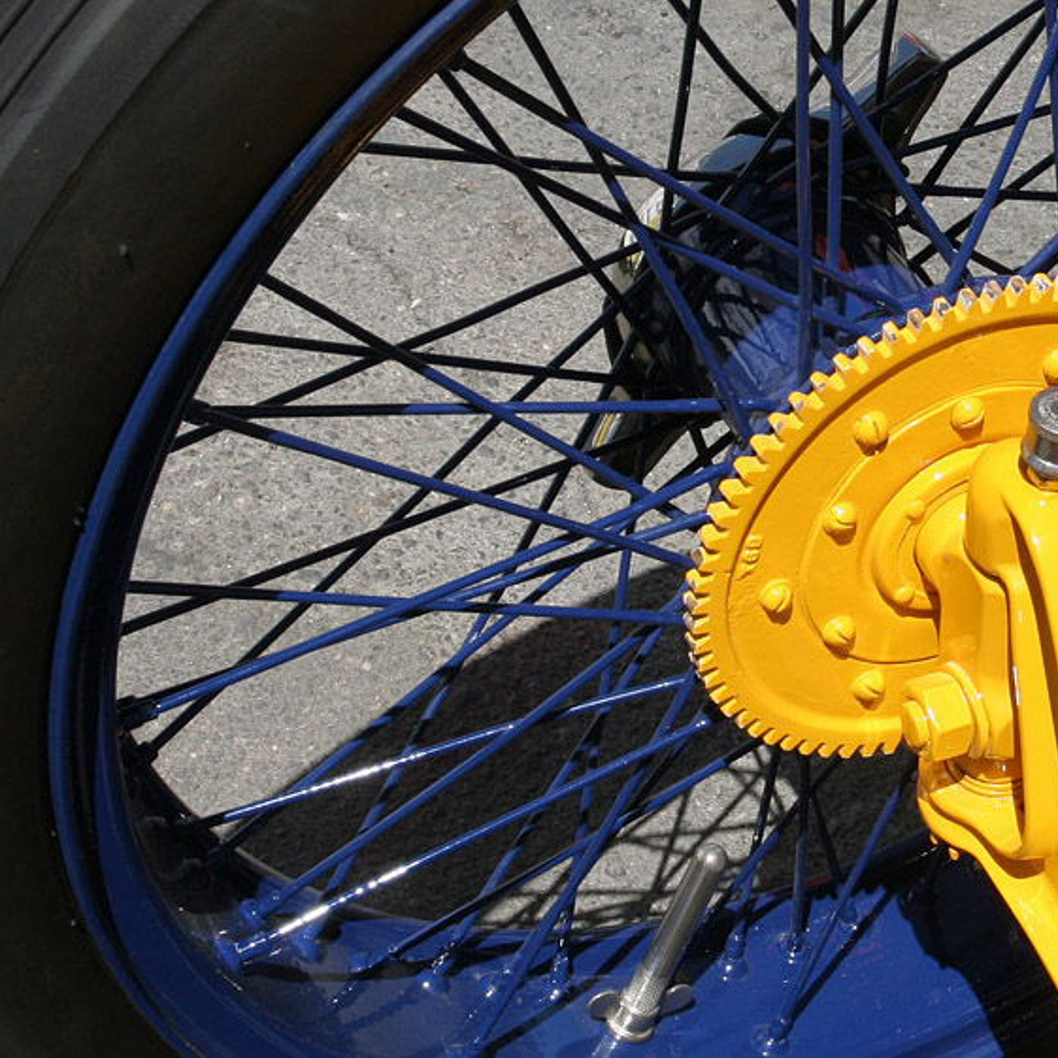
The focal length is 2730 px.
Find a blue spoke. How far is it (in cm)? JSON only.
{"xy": [446, 587], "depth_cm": 86.1}
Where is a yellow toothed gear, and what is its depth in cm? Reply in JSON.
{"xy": [906, 470], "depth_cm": 83.3}
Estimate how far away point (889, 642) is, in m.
0.86
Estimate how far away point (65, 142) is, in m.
0.66
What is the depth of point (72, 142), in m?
0.66
